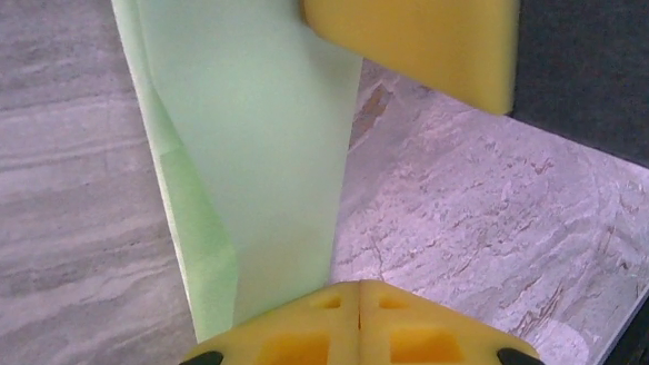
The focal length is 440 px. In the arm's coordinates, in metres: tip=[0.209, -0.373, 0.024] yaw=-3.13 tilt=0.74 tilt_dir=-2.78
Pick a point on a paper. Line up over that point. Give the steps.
Paper: pixel (247, 96)
Where the gripper would land: (330, 287)
Offset right in the image ≈ -0.018 m
Offset up in the image ≈ 0.045 m
Image right, in the arm's axes = (cos(yaw), sin(yaw)) = (cos(-3.13), sin(-3.13)) = (-1.000, -0.012)
Image up, in the arm's axes = (-sin(yaw), cos(yaw)) = (0.012, -1.000)
Move = offset right × image right + offset up × image up = -0.018 × (-1.000, -0.012) + 0.045 × (0.012, -1.000) = (0.019, -0.045) m
Goal = tip + move = (0.209, -0.373) + (0.019, -0.045) = (0.228, -0.418) m
Distance to move = √(0.019² + (-0.045)²) = 0.049 m
Lined up before the move (within 0.02 m)? 0.049 ≥ 0.02, so no
